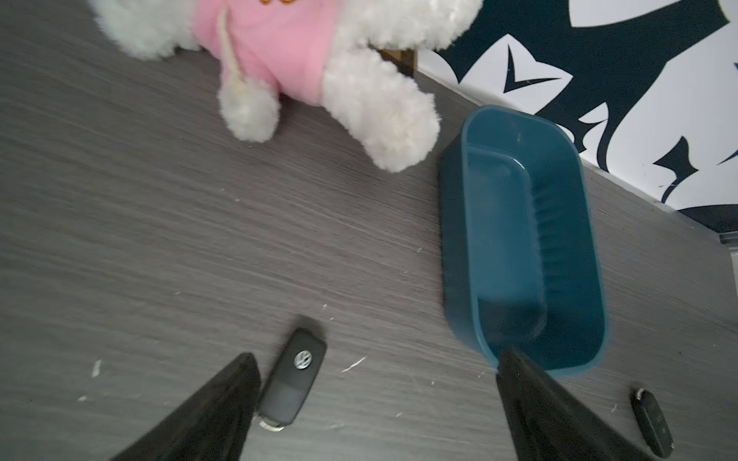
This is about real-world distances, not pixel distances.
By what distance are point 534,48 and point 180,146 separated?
40.6 cm

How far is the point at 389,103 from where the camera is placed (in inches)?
7.90

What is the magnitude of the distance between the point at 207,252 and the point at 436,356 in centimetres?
23.5

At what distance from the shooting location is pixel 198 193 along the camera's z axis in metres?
0.228

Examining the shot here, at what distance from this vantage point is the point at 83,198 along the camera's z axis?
0.201 m

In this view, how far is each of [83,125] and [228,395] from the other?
265mm

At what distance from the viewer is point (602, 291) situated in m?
0.272

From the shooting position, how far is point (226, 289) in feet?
0.718

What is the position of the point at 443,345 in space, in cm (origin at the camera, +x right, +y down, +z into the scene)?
(7.3, 12.0, 27.0)

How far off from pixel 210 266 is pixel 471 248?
0.226 meters

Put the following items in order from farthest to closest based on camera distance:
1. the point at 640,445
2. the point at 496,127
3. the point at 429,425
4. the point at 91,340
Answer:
the point at 640,445
the point at 496,127
the point at 429,425
the point at 91,340

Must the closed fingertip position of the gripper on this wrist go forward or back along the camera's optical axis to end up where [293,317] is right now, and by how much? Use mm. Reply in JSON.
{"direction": "forward", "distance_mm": 136}

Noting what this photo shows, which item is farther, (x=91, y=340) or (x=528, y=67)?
(x=528, y=67)

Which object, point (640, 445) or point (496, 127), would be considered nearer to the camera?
point (496, 127)

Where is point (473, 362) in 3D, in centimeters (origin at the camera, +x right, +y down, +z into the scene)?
(10.7, 14.1, 27.7)

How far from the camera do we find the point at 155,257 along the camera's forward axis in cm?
20.8

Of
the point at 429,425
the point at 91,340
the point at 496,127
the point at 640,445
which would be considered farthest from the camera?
the point at 640,445

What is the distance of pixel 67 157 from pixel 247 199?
0.133 metres

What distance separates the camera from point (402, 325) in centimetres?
26.1

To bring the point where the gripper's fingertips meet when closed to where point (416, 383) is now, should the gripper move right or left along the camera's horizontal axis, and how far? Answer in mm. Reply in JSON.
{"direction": "right", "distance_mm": 42}

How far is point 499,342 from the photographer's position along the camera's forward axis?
0.291m

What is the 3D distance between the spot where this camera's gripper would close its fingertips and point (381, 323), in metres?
0.165

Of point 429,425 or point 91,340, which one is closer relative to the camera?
point 91,340

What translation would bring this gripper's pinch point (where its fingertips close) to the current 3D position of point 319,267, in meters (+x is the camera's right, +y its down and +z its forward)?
(-0.052, -0.010, 0.152)

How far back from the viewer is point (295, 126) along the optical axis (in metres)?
0.268

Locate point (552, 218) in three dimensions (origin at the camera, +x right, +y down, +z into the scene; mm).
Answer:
(231, -6, 334)

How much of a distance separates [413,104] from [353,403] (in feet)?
0.805
